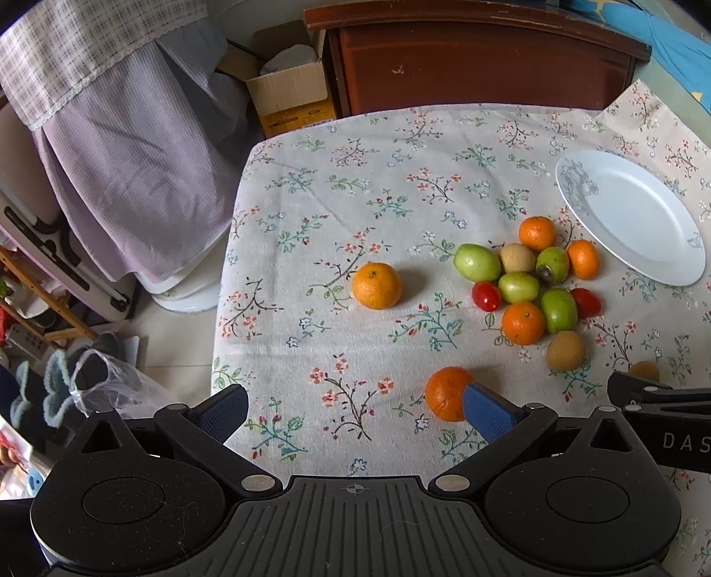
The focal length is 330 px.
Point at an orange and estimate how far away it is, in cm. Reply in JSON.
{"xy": [376, 285], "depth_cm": 22.1}
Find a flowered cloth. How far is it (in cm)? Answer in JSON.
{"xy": [398, 187], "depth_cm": 30.9}
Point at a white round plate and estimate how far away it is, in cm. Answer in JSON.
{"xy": [623, 205], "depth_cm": 26.2}
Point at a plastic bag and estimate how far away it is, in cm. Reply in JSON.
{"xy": [127, 391], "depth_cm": 44.6}
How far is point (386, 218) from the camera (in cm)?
28.8
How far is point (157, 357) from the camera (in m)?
0.629
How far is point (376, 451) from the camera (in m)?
0.186
